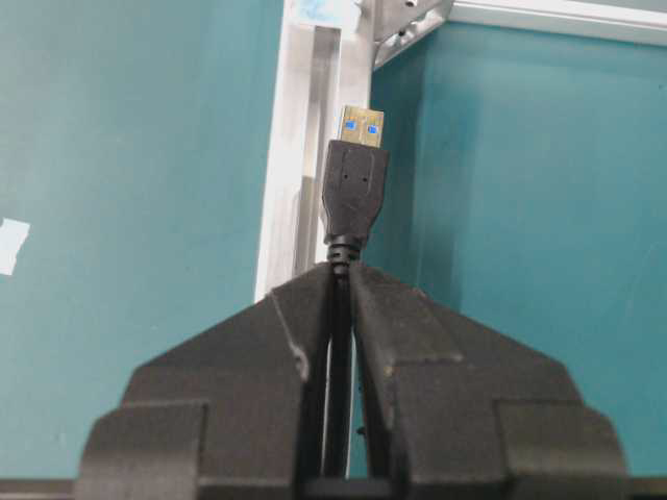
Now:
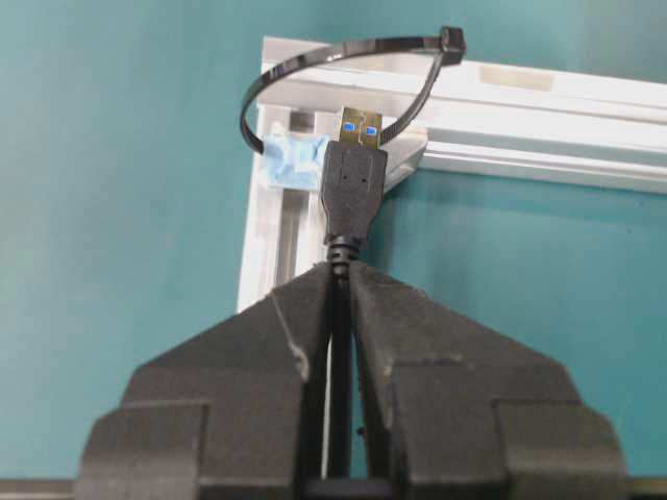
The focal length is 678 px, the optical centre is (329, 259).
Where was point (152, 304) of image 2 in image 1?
[187, 147]
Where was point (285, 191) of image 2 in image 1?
[316, 31]
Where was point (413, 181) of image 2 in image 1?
[442, 35]
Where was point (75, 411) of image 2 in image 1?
[117, 243]
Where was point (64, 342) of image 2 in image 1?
[104, 180]
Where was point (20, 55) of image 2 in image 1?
out of view
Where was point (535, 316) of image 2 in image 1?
[560, 165]
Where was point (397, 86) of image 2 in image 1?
out of view
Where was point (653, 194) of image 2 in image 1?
out of view
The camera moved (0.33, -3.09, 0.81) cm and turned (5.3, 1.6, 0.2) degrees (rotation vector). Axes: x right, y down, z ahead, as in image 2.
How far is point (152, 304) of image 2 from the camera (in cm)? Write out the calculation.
In image 1: (187, 147)
Lens distortion: small
Without the rotation = (187, 147) rotated by (-5.3, -1.6, -0.2) degrees = (168, 211)
Shift in y = 211 - 304 = -93 px
Pixels from centre = 211 - 259 = -48 px
Depth = (focal length * move down - pixels from centre * move ahead) / shift = (678 * (-3.09) - (-48) * 0.81) / (-93) = (-2095.02 - (-38.88)) / (-93) = -2056.14 / (-93) = 22.1 cm
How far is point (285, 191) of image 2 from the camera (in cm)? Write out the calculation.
In image 1: (316, 31)
Lens distortion: small
Without the rotation = (316, 31) rotated by (-5.3, -1.6, -0.2) degrees = (297, 99)
Shift in y = 99 - 191 = -92 px
Pixels from centre = 99 - 259 = -160 px
Depth = (focal length * move down - pixels from centre * move ahead) / shift = (678 * (-3.09) - (-160) * 0.81) / (-92) = (-2095.02 - (-129.6)) / (-92) = -1965.42 / (-92) = 21.4 cm
